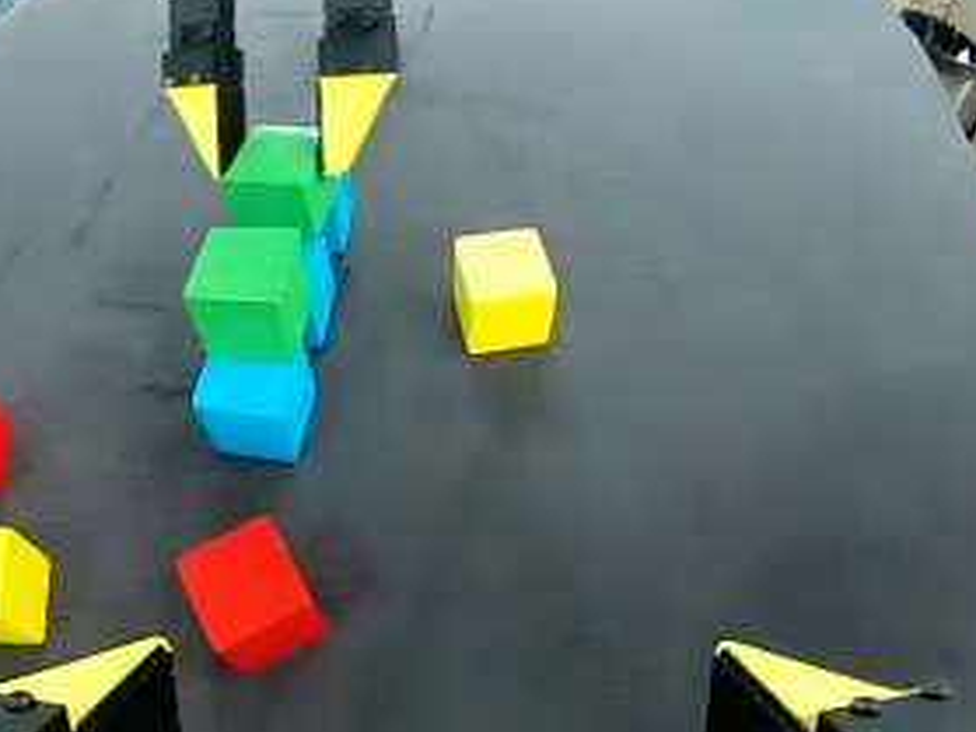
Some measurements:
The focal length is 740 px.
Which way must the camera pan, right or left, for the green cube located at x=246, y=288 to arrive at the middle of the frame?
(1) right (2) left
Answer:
2
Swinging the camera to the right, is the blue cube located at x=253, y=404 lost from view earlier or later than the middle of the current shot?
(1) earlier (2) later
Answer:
1
